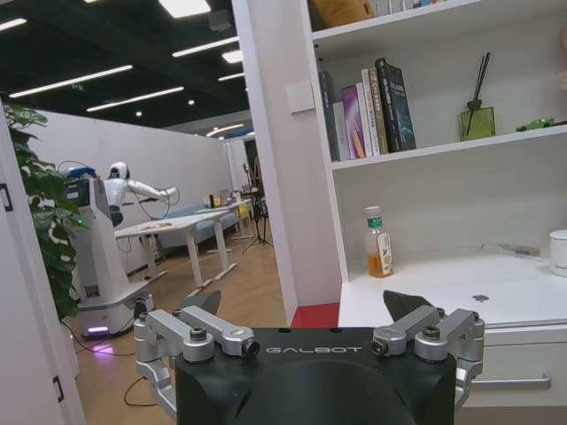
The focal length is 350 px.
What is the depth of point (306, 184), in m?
1.232
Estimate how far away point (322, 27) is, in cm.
97.3
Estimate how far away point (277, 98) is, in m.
1.204
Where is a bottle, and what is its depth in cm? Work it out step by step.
Position in the image: (378, 247)
Edge pixels: (375, 206), (381, 277)
Span in the image = √((381 − 375)² + (277 − 206)²) = 71 px
Real span ≈ 20.6 cm
Depth = focal length × real span / span in the image = 350 × 20.6 / 71 = 101.5 cm
